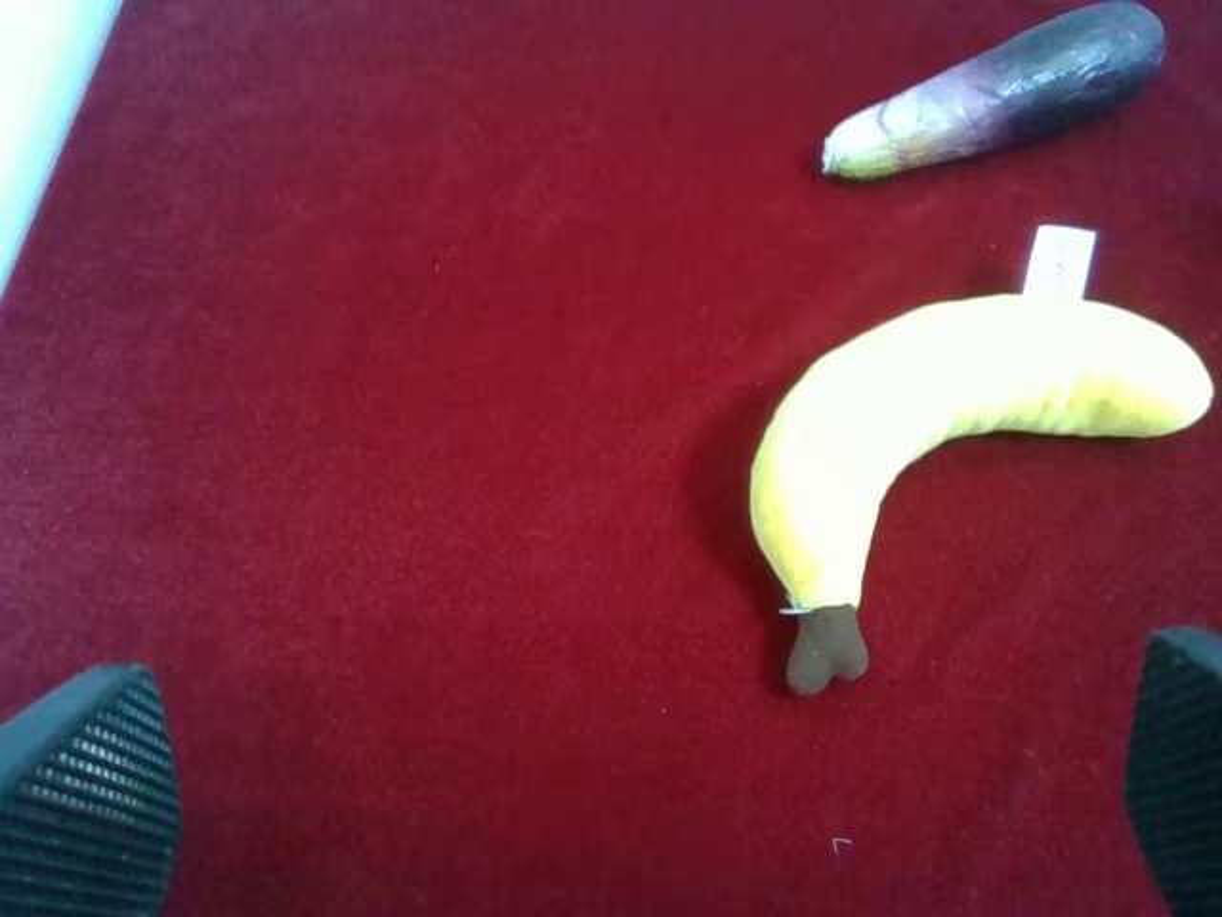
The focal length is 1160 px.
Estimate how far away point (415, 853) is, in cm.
34.4
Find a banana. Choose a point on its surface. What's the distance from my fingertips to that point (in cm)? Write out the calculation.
Where the fingertips would meet: at (652, 731), depth ≈ 12.0 cm
Banana: at (1007, 362), depth ≈ 39.5 cm
Ahead = object depth − fingertip depth = 39.5 − 12.0 = 27.5 cm
Right of the fingertips ≈ 12.8 cm
Down from the fingertips ≈ -6.1 cm
Straight-line distance = √(ahead² + right² + down²) = √(27.5² + 12.8² + (-6.1)²) = 30.9 cm
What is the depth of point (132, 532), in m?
0.403
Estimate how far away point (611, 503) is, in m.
0.409
